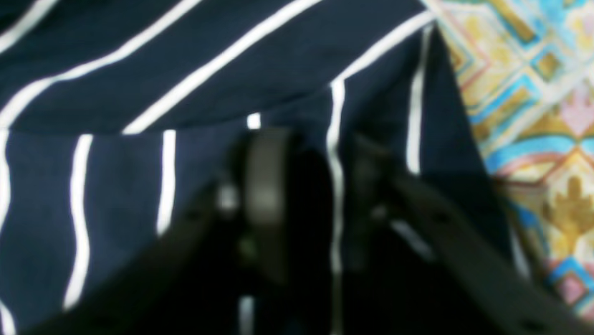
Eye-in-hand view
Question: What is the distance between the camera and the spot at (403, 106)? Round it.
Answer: The camera is 4 inches from the spot at (403, 106).

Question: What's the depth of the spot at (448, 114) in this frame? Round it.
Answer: 4 inches from the camera.

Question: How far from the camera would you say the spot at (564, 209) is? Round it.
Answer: The camera is 4 inches from the spot at (564, 209).

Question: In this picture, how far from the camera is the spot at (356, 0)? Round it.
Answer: Somewhere near 4 inches.

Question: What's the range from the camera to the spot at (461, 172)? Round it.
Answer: The spot at (461, 172) sits about 4 inches away.

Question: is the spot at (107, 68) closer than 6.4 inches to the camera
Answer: Yes.

